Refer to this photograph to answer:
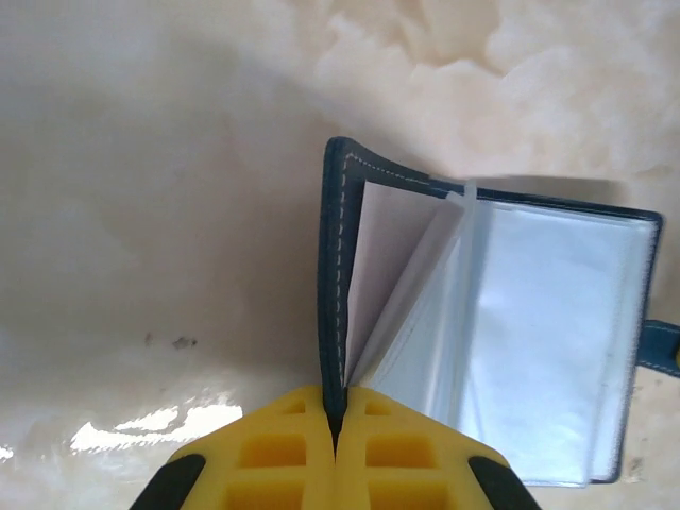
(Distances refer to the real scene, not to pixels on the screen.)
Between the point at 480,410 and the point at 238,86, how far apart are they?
0.417 ft

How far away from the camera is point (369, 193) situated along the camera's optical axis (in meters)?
0.10

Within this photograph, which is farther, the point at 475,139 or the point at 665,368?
the point at 665,368

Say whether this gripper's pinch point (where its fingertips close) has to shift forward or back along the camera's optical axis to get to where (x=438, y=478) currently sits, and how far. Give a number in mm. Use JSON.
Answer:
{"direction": "back", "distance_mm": 36}

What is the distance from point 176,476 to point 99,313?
0.217 ft

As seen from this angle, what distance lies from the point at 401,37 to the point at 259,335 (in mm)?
101

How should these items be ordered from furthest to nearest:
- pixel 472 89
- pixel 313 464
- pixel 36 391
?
pixel 472 89
pixel 36 391
pixel 313 464

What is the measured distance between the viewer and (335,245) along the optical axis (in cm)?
8.3

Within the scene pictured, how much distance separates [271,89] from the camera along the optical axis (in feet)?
0.38

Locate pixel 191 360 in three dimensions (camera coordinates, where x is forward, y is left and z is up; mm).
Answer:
(118, 40, -29)

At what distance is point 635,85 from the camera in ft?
0.54

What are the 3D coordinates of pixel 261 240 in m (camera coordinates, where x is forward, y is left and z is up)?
(0.121, 0.021, 0.005)

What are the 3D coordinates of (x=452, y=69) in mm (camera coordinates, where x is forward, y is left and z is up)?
(136, -39, 62)

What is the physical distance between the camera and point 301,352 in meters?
0.13

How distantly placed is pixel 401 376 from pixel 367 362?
0.03 meters

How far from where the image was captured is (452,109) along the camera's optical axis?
138 millimetres

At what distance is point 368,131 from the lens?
0.13 m

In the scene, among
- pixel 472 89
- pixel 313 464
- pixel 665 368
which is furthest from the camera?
pixel 665 368

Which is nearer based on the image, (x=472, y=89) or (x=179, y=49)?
(x=179, y=49)

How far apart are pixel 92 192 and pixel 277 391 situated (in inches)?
2.99

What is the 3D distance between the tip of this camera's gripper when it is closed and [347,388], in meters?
0.008

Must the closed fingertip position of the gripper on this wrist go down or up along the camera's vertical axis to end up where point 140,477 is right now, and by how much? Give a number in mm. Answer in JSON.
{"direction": "down", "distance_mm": 28}

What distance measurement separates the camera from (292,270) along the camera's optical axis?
0.12 m

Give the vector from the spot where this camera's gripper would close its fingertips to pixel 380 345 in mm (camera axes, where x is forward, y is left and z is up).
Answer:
(13, -11, 12)

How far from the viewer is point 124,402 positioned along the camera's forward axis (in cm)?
11.3

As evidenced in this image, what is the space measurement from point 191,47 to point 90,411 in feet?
0.33
